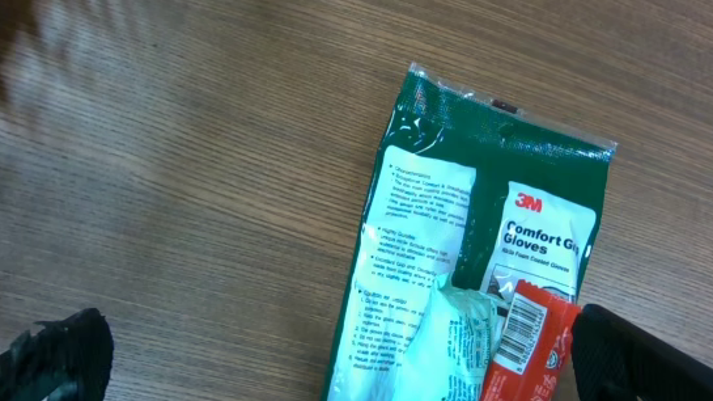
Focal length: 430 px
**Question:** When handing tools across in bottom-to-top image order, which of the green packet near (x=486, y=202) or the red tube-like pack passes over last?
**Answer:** The green packet

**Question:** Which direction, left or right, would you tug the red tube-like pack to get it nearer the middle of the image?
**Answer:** Left

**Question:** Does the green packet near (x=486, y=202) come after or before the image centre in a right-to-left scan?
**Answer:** Before

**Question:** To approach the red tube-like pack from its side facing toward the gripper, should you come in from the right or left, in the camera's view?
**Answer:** Left

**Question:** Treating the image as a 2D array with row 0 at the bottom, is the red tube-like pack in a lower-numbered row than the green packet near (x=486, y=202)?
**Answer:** Yes

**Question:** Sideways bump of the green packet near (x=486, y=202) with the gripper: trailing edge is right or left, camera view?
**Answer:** Left

